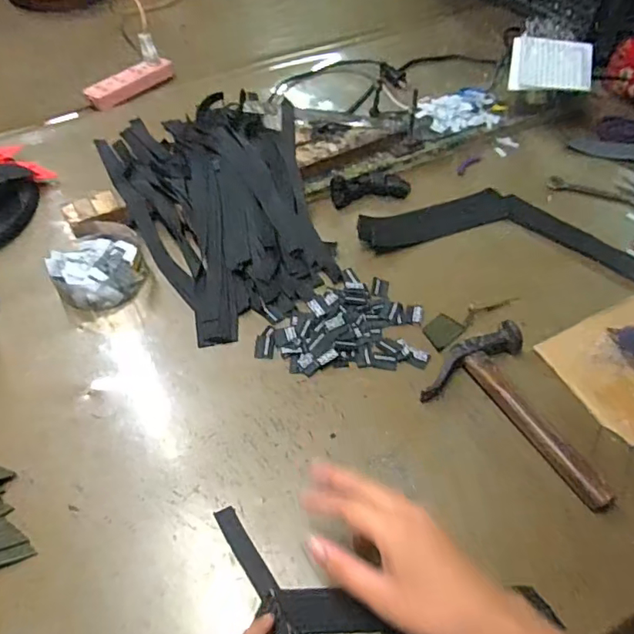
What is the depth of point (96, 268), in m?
0.56
